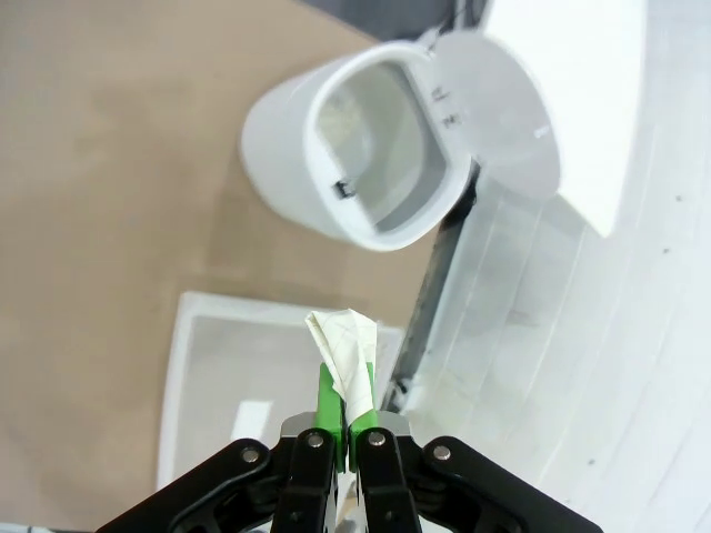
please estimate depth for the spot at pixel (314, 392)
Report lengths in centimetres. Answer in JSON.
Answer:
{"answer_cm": 44.5}
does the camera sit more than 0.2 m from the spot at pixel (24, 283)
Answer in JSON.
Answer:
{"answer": true}
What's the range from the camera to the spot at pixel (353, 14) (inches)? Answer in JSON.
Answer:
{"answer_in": 48.3}
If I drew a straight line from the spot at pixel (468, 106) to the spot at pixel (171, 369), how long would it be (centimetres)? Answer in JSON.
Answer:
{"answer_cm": 33.6}
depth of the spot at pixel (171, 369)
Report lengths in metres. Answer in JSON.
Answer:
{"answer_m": 0.347}
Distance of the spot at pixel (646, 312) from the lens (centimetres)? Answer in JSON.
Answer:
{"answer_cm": 101.1}
